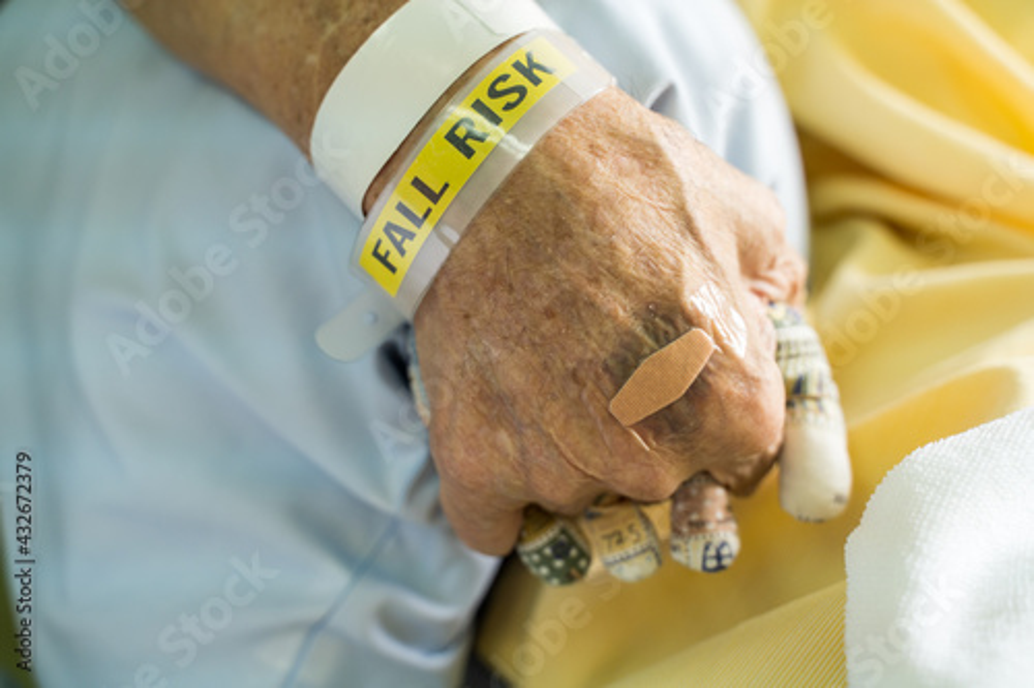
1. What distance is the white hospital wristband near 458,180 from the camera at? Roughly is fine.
9 in
